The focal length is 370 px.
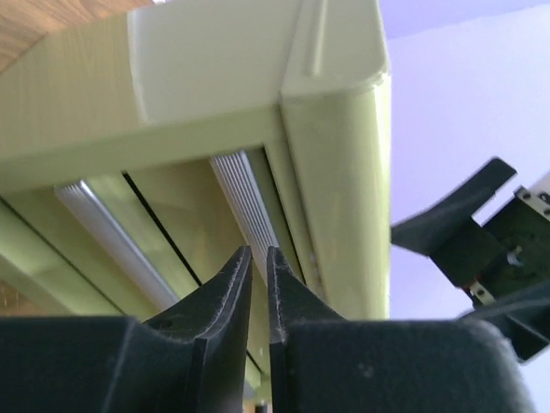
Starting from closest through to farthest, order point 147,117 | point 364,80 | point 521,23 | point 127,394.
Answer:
1. point 127,394
2. point 364,80
3. point 147,117
4. point 521,23

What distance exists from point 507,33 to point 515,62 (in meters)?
0.062

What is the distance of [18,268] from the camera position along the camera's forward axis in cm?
17.0

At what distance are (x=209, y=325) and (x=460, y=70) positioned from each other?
82.7cm

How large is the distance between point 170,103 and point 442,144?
732 millimetres

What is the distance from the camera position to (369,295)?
0.179 m

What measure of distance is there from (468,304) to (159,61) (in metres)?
0.799

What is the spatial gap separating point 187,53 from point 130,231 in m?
0.084

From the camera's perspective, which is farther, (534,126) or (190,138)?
(534,126)

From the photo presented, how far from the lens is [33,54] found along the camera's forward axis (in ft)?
0.694

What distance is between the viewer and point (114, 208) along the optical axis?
0.501 feet

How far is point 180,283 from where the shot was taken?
0.187m

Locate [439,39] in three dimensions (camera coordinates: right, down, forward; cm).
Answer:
(33.6, -34.0, 74.0)

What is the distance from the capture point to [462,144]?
2.443 ft

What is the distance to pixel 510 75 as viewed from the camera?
0.721 meters

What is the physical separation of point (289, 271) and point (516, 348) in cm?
22.6

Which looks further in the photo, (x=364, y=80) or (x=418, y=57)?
(x=418, y=57)

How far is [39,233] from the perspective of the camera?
0.582 ft

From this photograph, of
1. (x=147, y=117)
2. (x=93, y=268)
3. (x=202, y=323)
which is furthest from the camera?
(x=93, y=268)

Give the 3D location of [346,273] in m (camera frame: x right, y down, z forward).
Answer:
(0.033, 0.031, 0.167)

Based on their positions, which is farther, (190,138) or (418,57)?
(418,57)

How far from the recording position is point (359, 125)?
116 mm

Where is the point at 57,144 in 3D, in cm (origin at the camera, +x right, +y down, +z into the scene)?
(-8.1, -2.3, 13.4)
